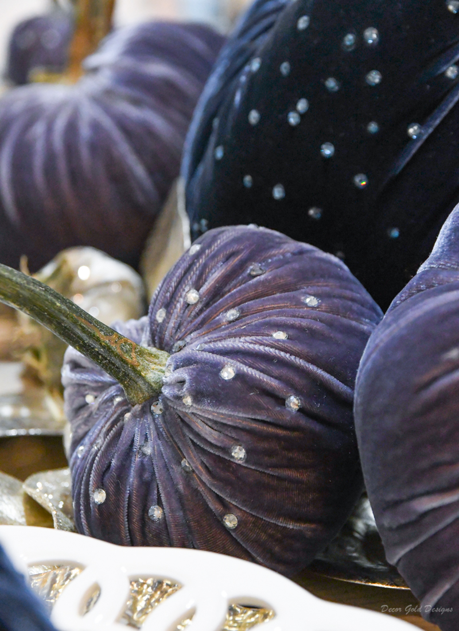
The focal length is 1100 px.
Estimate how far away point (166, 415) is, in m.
0.34
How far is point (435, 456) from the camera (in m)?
0.30
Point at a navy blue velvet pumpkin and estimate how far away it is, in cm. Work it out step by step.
Pixel: (229, 408)
Opposite edges: (153, 544), (317, 249)
Apparent span = √((317 - 153)² + (544 - 249)²) = 338 px
Real span ≈ 10.5 cm
Depth = focal length × real span / apparent span = 1100 × 10.5 / 338 = 34.2 cm
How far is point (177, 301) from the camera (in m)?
0.37
